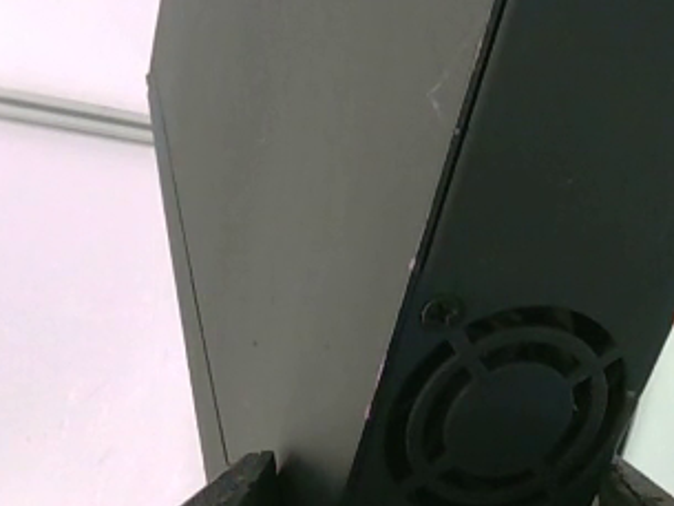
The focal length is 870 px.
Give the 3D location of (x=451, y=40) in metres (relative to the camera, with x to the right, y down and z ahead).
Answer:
(0.014, -0.025, 0.103)

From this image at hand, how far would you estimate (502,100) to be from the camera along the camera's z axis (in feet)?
0.322

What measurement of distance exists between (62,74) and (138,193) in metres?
0.165

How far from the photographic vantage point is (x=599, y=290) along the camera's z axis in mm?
113

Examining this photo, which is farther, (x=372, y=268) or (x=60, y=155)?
(x=60, y=155)

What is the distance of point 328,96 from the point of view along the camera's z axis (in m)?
0.153

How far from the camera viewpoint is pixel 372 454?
0.116 m

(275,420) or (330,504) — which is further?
(275,420)

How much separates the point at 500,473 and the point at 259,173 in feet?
0.326

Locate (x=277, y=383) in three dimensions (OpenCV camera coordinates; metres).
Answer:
(-0.011, 0.024, 0.159)

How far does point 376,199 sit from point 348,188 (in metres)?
0.014

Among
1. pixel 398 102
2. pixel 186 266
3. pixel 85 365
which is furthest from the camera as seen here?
pixel 85 365

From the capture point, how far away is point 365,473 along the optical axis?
11.8cm

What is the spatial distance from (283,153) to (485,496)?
0.278 feet

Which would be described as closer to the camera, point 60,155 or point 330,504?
point 330,504

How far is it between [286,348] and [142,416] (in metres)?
0.920

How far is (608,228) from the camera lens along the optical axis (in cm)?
10.9

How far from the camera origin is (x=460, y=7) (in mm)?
103

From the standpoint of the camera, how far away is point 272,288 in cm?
17.3

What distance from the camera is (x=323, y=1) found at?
0.543 ft

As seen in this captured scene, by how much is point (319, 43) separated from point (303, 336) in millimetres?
55

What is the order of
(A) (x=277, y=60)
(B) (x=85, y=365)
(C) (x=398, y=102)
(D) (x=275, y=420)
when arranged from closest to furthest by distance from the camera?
(C) (x=398, y=102) → (D) (x=275, y=420) → (A) (x=277, y=60) → (B) (x=85, y=365)

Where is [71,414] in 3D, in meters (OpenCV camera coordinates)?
(-0.298, 0.185, 1.010)
